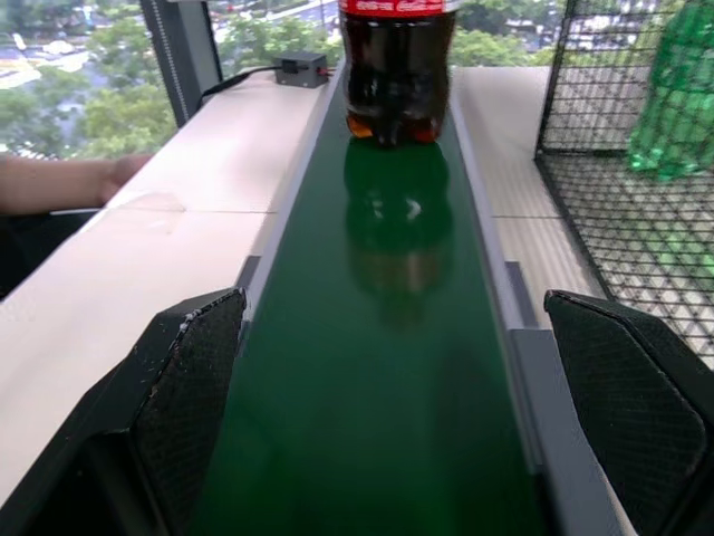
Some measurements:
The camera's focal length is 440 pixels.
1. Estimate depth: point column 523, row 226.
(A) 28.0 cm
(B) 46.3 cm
A
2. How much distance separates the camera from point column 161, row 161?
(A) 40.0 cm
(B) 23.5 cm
A
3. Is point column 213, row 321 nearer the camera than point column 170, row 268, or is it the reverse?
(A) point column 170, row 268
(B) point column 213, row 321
B
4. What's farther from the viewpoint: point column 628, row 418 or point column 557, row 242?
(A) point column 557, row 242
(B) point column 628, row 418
A
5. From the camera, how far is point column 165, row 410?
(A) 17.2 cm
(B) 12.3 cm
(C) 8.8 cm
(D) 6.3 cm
D
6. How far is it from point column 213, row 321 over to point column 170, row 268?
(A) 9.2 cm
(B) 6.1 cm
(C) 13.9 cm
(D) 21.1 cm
D
